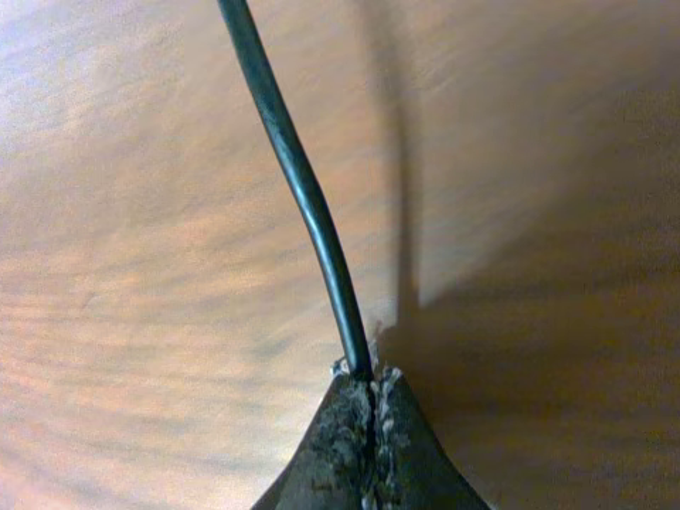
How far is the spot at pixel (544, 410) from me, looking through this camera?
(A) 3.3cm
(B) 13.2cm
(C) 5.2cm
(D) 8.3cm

D

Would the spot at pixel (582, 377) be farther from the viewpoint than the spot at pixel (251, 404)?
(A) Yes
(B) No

B

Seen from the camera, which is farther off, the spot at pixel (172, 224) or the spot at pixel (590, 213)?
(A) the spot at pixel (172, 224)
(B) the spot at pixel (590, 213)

A

